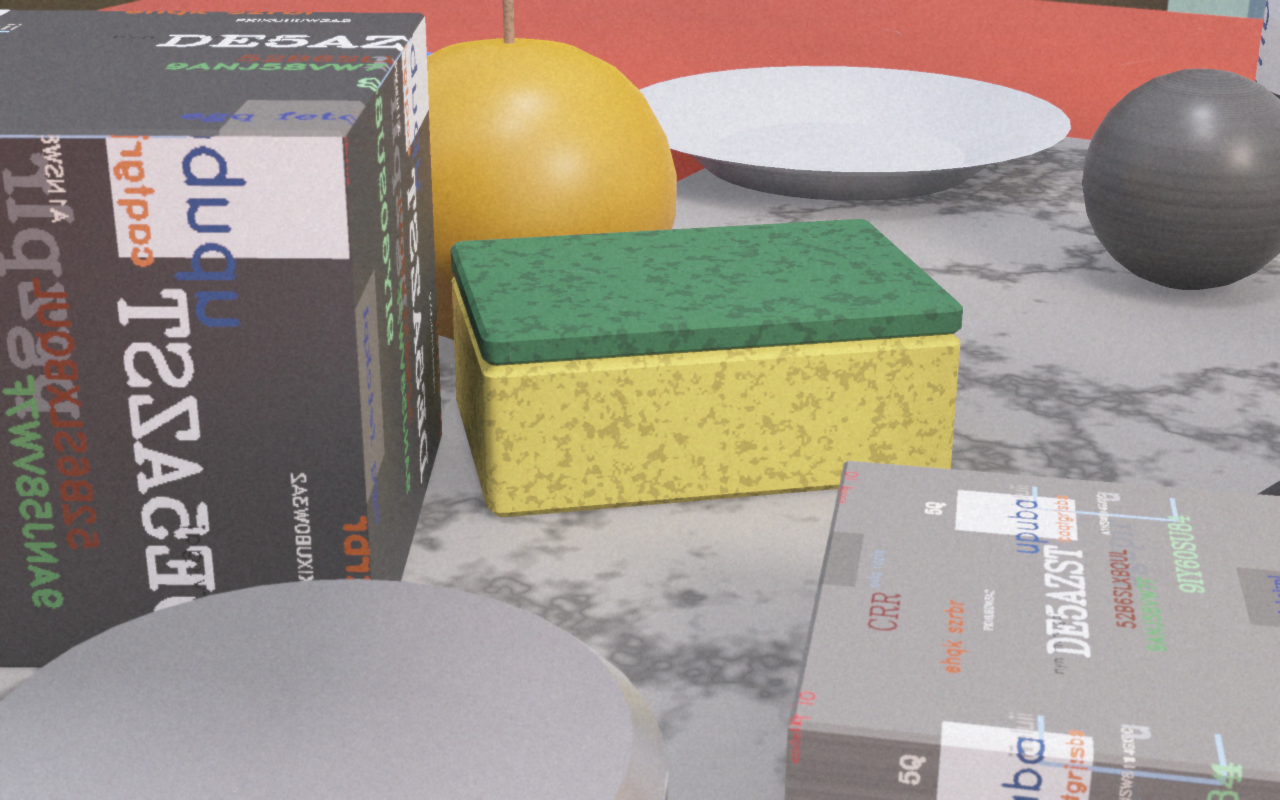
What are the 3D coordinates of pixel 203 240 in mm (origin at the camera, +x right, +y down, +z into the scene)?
(-64, -23, 260)

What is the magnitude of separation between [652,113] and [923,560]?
0.178 m

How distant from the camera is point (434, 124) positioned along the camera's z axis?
38.6 cm

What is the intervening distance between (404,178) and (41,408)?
0.078 metres

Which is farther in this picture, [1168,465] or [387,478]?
[1168,465]

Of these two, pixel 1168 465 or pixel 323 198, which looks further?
pixel 1168 465

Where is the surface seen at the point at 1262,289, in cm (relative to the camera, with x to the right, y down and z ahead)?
(16.4, -2.9, 46.8)

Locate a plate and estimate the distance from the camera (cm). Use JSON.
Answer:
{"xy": [849, 129], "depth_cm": 61.1}

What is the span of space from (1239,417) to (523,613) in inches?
8.38

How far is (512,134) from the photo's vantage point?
0.382 meters

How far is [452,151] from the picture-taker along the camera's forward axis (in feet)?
1.257

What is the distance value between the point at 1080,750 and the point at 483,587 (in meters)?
0.128

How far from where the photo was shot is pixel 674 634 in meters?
0.300

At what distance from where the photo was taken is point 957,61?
0.740 metres

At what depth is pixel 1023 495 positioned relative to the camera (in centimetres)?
28.2

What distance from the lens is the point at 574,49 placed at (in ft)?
1.342

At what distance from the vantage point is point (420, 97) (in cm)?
33.6
